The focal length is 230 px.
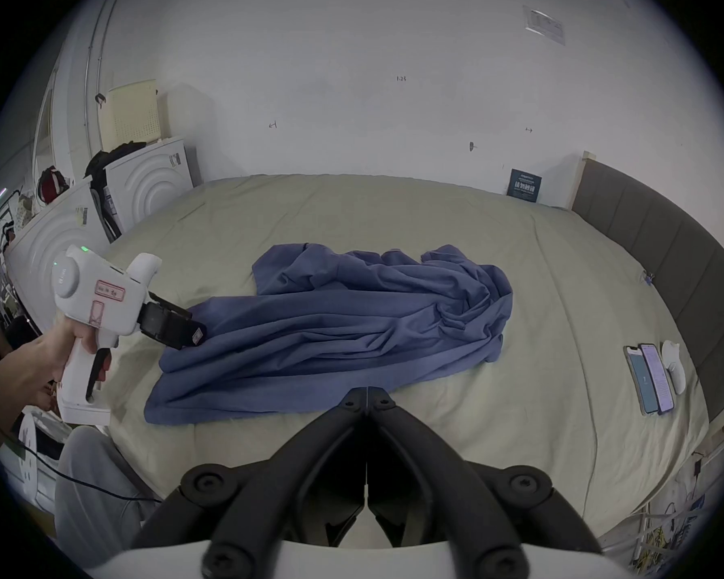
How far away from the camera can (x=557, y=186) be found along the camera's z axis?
0.809m

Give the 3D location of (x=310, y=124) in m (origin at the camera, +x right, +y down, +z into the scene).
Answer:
(-0.255, -0.803, 0.917)

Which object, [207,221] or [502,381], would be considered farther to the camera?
[207,221]

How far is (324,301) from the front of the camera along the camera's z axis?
0.286 m

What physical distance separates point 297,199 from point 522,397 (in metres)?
0.723

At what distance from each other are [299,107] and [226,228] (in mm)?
810

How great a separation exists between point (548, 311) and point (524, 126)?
0.980m

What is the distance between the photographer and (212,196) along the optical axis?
77.1 centimetres

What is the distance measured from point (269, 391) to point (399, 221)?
0.451 m

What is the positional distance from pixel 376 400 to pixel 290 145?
49.62 inches

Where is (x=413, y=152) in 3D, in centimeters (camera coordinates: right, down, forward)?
(23.3, -63.4, 92.7)

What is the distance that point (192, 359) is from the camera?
0.219m

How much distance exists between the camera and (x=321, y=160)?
1031 millimetres

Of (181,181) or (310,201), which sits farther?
(181,181)

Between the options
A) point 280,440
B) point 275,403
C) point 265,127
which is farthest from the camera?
point 265,127

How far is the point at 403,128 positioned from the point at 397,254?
845 mm

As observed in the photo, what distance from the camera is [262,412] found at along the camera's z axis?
0.199 m

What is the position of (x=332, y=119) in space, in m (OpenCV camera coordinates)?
(-0.144, -0.800, 0.887)

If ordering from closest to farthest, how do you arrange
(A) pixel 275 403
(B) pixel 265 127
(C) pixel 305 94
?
1. (A) pixel 275 403
2. (C) pixel 305 94
3. (B) pixel 265 127

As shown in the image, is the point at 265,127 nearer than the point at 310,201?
No

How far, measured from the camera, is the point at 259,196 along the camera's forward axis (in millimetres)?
707

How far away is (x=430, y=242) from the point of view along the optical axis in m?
0.452

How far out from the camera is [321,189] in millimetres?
737
